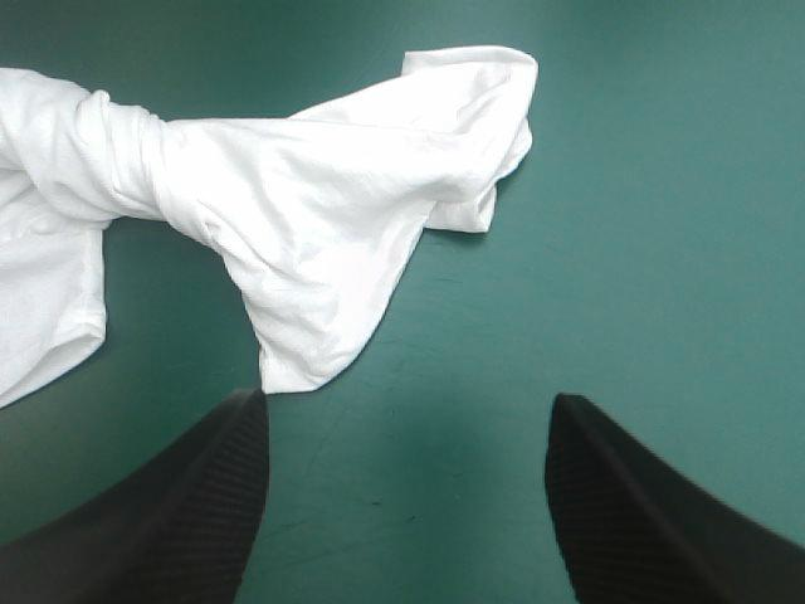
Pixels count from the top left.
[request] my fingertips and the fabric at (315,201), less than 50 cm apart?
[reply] Yes.
